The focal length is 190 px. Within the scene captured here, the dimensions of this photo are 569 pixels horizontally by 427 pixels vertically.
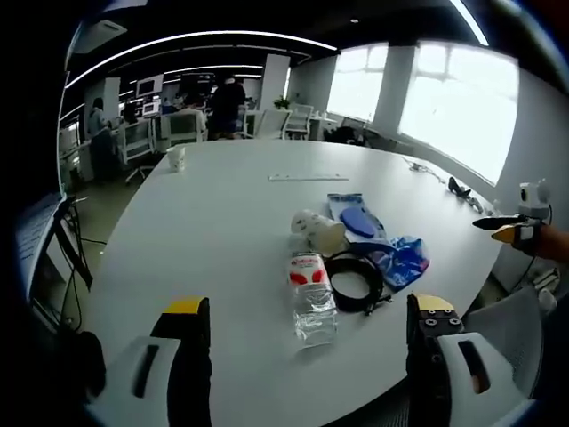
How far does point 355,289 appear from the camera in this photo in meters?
0.281

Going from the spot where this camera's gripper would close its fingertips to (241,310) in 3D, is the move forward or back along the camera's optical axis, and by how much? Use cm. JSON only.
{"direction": "forward", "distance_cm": 10.3}

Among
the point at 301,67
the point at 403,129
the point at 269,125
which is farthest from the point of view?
the point at 301,67

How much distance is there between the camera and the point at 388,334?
0.710 ft

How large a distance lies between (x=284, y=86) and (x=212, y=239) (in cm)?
548.0

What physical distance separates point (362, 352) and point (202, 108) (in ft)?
10.146

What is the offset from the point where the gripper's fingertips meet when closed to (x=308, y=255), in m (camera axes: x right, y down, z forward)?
(0.012, 0.001, 0.136)

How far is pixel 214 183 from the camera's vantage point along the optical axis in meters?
0.508

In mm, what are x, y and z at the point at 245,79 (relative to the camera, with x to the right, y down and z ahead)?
(-1664, -4159, 4309)

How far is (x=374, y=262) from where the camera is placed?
0.304 m

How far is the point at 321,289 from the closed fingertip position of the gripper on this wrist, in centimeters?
10.1

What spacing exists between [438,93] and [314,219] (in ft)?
9.095

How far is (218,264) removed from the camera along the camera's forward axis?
0.928ft

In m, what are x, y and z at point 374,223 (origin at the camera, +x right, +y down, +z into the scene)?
(0.179, 0.012, 0.437)

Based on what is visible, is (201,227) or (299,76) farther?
(299,76)

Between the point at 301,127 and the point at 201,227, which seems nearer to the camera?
the point at 201,227

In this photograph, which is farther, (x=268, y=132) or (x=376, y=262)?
(x=268, y=132)

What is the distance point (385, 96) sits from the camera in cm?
244.7

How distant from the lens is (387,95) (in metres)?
2.405

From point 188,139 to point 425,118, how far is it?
3.223 m

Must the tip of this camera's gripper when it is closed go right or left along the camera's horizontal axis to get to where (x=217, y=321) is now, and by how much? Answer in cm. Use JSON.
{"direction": "left", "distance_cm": 10.9}

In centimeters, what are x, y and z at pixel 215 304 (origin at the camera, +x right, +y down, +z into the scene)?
(-12.0, 12.0, 22.4)

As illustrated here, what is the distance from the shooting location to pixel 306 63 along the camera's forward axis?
4.275 m

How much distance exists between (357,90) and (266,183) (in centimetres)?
370.4

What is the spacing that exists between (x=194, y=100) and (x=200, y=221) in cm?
306.0

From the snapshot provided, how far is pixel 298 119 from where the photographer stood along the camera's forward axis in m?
3.027

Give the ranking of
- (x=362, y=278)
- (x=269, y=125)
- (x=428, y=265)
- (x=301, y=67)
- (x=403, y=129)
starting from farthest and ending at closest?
(x=301, y=67)
(x=403, y=129)
(x=269, y=125)
(x=428, y=265)
(x=362, y=278)
